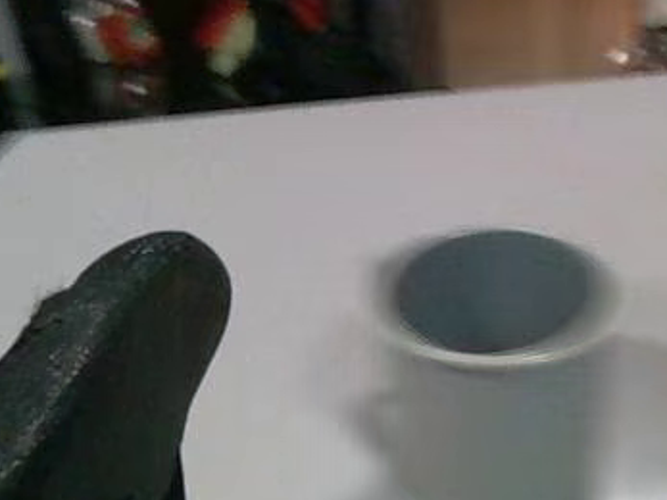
Does point <429, 391> or point <39, 347> sit farther from the camera? Point <429, 391>.
How far is point <498, 279> from me, looking through this camera? No need to be exact. Don't use digits. Two hundred ninety-three millimetres.
Can you see whether point <333, 493> or point <172, 389> is farther from the camera? Point <333, 493>.
Give the depth of point <527, 410> relative to the camera. No need to be exact. Don't use digits. Two hundred forty-three millimetres.
how far away is point <316, 414> from the camera in this shot
No need to be exact. Don't use digits. Three hundred twenty-eight millimetres.
What is the Euclidean distance between point <333, 493> and point <316, 414>? No need to be exact. Don't use digits. Forty-two millimetres.
